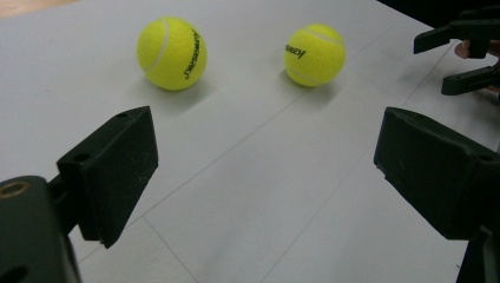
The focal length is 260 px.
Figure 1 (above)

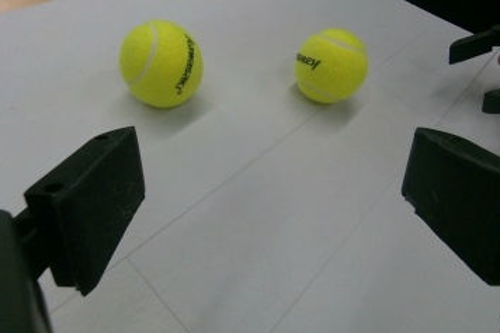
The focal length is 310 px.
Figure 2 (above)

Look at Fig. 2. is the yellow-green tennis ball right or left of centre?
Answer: left
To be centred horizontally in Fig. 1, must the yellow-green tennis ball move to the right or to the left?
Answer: right
